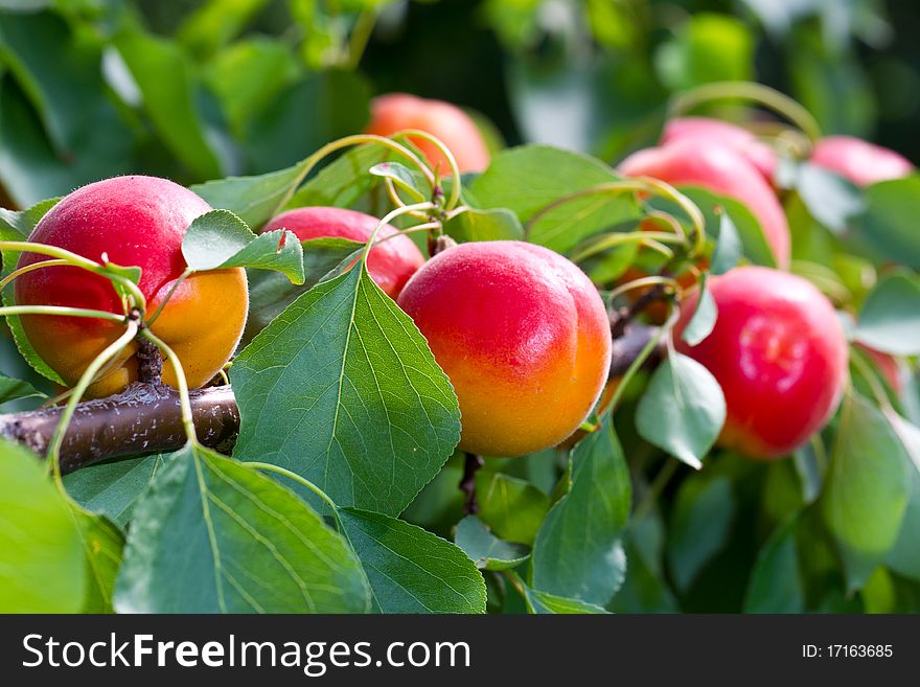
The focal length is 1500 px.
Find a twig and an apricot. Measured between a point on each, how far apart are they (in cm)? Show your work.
Twig: at (470, 483), depth ≈ 36.4 cm
Apricot: at (161, 261), depth ≈ 30.9 cm
Offset across the image ≈ 8.2 cm
Depth offset = 36.4 - 30.9 = 5.5 cm
Straight-line distance = sqrt(offset across the image^2 + depth offset^2) = sqrt(8.2^2 + 5.5^2) = 9.9 cm
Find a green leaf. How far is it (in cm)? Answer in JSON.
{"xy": [232, 547], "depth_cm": 28.3}
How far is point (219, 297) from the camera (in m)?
0.315
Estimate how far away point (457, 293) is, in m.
0.326
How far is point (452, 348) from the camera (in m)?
0.326
